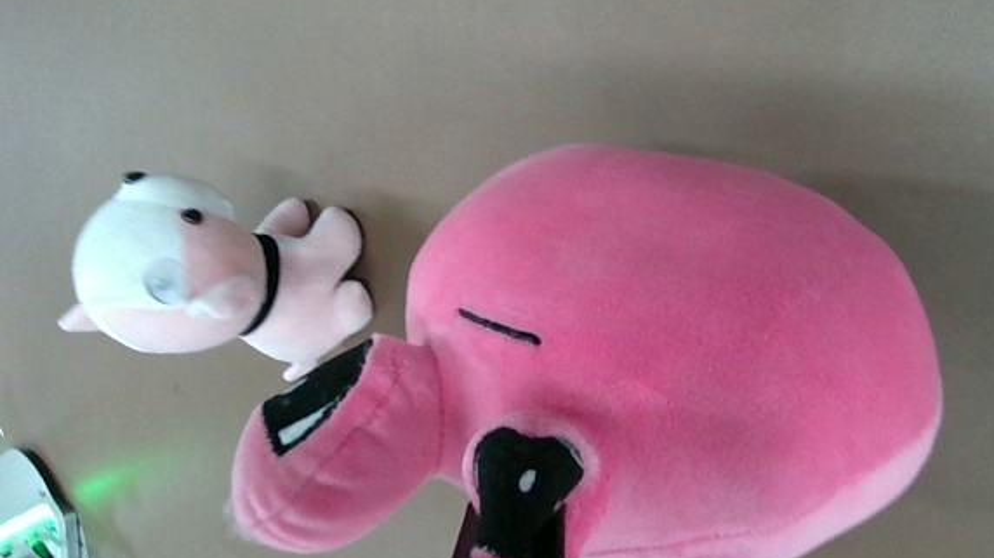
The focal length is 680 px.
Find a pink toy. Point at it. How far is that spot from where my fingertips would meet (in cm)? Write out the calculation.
Where the fingertips would meet: pixel (516, 538), depth: about 16.4 cm
Pink toy: pixel (685, 320), depth: about 19.0 cm
Forward = object depth - fingertip depth = 19.0 - 16.4 = 2.6 cm
Right of the fingertips: about 4.6 cm
Down from the fingertips: about -5.2 cm
Distance = sqrt(forward^2 + right^2 + down^2) = sqrt(2.6^2 + 4.6^2 + (-5.2)^2) = 7.4 cm
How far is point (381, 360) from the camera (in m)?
0.184
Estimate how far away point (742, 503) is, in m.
0.184
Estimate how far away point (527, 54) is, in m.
0.397
